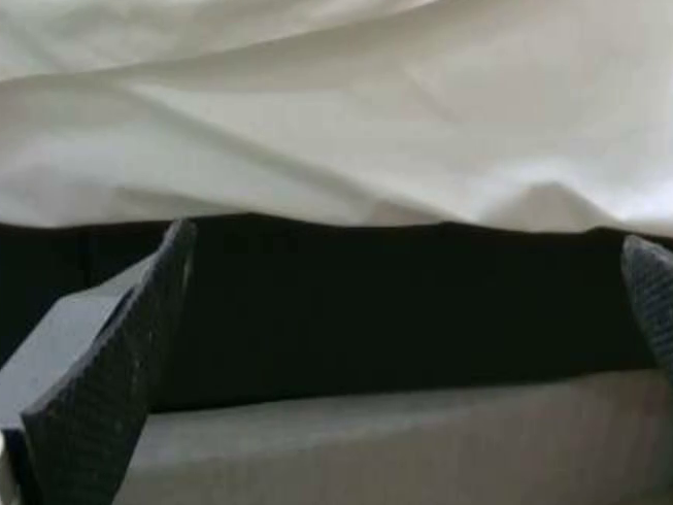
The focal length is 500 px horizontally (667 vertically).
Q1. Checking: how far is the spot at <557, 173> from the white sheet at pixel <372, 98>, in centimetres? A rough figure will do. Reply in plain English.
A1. approx 17 centimeters

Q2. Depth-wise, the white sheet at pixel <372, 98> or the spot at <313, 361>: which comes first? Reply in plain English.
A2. It's the white sheet at pixel <372, 98>.

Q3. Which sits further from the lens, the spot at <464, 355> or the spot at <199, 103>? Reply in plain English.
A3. The spot at <464, 355>, by depth.

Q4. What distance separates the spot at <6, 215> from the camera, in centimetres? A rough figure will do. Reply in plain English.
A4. Its depth is about 35 centimeters.

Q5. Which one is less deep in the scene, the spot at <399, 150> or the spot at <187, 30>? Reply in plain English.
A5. The spot at <187, 30>, I think.

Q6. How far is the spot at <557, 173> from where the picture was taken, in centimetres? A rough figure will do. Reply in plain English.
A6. Maybe 41 centimeters.

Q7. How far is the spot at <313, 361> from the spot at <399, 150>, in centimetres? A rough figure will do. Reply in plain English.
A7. It comes to 15 centimeters.

